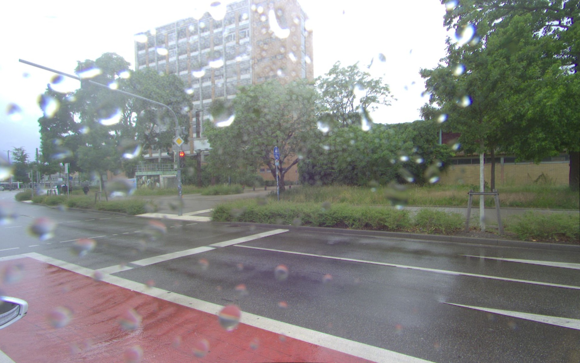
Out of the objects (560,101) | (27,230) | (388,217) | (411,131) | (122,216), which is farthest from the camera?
(411,131)

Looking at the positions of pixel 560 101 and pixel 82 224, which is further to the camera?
pixel 82 224

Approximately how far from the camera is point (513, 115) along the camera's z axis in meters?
8.09

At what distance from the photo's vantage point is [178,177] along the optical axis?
1469 inches

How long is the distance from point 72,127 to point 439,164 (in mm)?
47852

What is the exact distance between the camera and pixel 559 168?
22.3 m

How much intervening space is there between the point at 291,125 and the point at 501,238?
1387cm

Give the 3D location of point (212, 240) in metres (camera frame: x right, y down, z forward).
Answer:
(-2.19, 1.45, 8.35)

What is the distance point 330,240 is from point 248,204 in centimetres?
498

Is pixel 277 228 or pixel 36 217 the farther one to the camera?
pixel 36 217

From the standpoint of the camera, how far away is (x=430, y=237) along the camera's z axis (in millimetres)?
7970

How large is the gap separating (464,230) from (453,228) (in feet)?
1.72

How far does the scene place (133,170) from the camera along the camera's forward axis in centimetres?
4653

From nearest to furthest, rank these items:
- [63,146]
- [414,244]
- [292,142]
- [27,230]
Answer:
[414,244] < [27,230] < [292,142] < [63,146]

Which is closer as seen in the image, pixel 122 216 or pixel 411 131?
pixel 122 216

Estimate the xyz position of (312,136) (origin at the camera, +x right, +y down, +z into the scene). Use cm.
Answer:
(179, -391, 2409)

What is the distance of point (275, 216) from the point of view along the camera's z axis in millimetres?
11333

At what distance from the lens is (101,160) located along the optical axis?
775 inches

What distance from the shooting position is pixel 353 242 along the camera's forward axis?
955cm

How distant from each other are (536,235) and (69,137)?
4988cm

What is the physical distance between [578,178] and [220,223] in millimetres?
18894

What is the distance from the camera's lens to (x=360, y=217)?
31.1 ft

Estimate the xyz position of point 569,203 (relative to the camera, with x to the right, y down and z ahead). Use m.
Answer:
(11.35, 0.63, 12.05)
